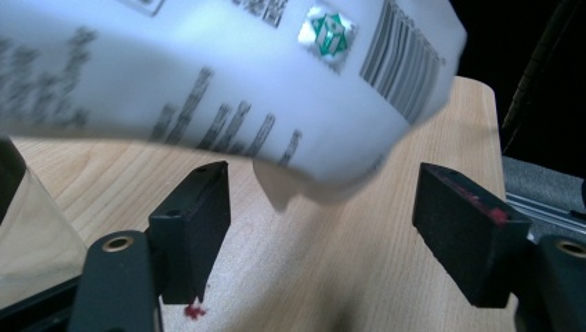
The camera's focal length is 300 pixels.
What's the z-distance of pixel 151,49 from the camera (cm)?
roughly 5.1 centimeters
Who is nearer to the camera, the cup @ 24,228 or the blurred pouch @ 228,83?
the blurred pouch
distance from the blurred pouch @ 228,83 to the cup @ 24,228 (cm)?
roughly 16.8 centimeters
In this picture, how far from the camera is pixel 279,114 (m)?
roughly 0.063 meters
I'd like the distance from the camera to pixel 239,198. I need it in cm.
roughly 17.8 centimeters
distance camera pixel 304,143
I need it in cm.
roughly 6.8 centimeters
